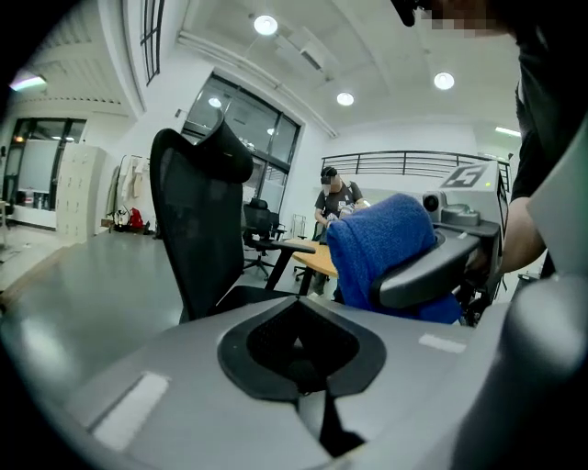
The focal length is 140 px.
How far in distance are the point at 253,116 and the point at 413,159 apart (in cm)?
487.7

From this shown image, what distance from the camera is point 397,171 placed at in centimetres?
328.1

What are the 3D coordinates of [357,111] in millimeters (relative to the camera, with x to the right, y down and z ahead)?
(2104, -4108, 3622)

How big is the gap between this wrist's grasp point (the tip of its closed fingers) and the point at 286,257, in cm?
63.1

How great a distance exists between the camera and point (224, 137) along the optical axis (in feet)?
1.05

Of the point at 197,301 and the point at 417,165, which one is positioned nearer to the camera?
the point at 197,301

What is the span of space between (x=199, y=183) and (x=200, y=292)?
0.31 metres

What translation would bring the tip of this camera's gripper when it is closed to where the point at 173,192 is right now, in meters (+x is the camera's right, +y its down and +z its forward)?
(-0.285, -0.141, 0.135)

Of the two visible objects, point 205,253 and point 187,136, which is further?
point 187,136

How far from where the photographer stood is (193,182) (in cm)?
31.4

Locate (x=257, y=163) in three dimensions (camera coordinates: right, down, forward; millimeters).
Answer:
(-1164, -2045, 3870)

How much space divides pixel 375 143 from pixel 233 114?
4.45m

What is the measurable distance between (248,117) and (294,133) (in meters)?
1.83

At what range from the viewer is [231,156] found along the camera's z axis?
1.375 ft

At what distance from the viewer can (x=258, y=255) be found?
82.24 inches

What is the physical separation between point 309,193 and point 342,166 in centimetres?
156.7

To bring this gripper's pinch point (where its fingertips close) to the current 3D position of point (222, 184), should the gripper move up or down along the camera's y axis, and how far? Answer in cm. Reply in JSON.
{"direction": "up", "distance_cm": 22.8}

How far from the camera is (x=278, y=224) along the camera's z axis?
15.252ft

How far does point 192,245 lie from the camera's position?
318 millimetres

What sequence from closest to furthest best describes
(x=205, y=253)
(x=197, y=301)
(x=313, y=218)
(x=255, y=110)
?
(x=197, y=301) < (x=205, y=253) < (x=255, y=110) < (x=313, y=218)

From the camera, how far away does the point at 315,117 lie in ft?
13.54

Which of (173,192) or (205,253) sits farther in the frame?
(205,253)

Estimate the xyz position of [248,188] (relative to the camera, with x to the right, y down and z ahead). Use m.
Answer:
(-1.399, -1.256, 3.852)

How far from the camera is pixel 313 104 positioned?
3.88 m

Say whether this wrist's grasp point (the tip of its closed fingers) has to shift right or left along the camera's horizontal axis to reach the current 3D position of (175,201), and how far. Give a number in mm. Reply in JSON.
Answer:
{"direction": "left", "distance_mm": 286}

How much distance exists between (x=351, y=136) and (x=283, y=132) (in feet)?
8.25

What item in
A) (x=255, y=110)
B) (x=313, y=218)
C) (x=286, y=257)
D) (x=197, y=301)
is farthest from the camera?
(x=313, y=218)
